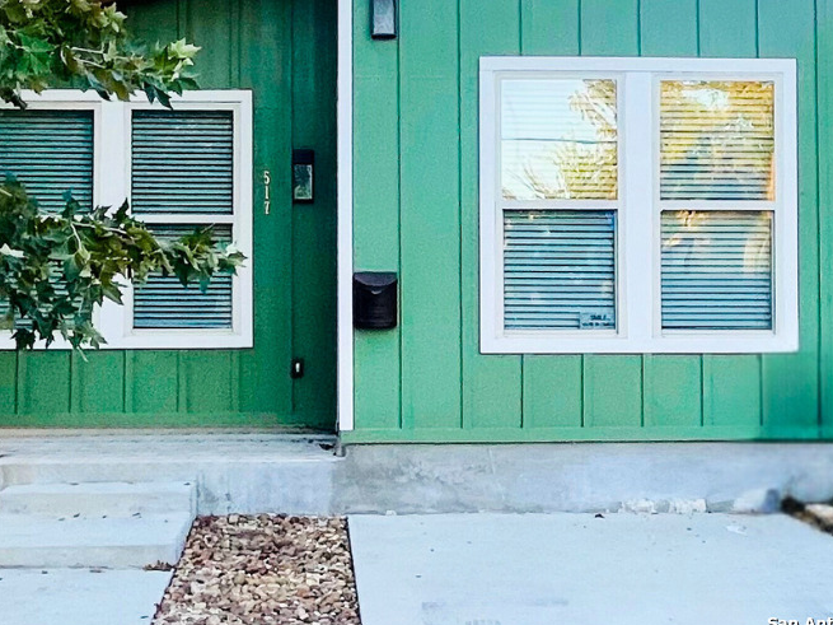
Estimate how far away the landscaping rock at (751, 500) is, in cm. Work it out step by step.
Edges: (710, 504), (783, 499)
Actual size ≈ 31.4 cm
Apparent size = sqrt((783 - 710)^2 + (504 - 499)^2) = 73 px
Focal length ≈ 1140 px
Distance from the camera = focal length * actual size / apparent size = 1140 * 31.4 / 73 = 490.4 cm
